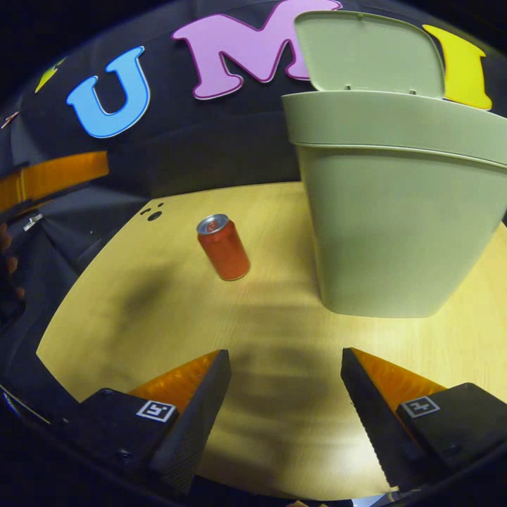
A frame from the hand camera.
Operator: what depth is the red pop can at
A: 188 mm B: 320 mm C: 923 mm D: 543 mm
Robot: B
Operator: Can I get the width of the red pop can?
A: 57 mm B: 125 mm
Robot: A
